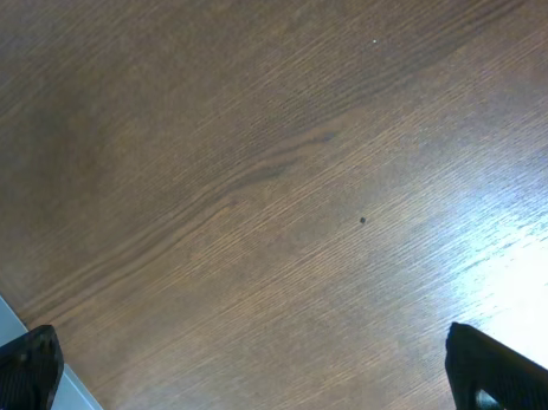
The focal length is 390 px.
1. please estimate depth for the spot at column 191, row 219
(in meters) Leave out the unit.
0.33
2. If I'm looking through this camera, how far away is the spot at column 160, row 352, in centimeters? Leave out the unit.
34
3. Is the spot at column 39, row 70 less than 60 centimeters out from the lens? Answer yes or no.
Yes
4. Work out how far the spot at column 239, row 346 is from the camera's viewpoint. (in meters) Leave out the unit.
0.34
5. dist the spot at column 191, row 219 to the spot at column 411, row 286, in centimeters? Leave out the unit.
19
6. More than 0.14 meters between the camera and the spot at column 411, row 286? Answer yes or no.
Yes
